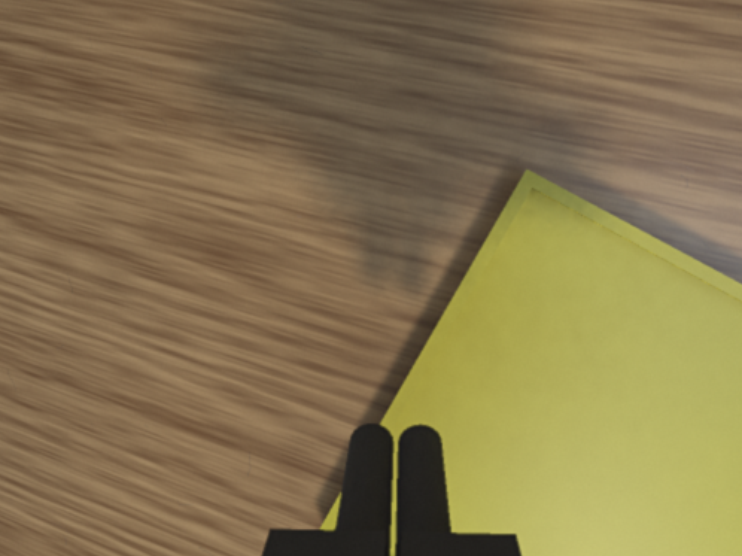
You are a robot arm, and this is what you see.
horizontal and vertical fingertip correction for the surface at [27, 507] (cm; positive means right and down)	[-16.7, 8.5]
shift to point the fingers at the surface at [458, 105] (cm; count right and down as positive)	[2.2, -9.2]
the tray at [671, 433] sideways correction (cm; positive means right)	9.0
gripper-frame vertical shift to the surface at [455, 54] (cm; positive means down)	-11.0
